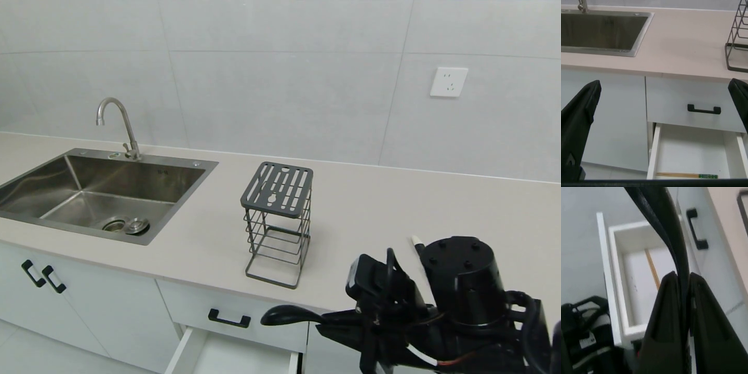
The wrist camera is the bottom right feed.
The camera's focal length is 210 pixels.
From the lens, the chopstick at column 652, row 268 is about 28.9 inches away.
Ranking the point at column 566, row 278 and the point at column 633, row 257 by depth, the farther comes out as the point at column 566, row 278.
Looking through the camera, the point at column 593, row 235 is about 49.5 inches away.
The point at column 594, row 290 has a depth from the camera of 44.9 inches.
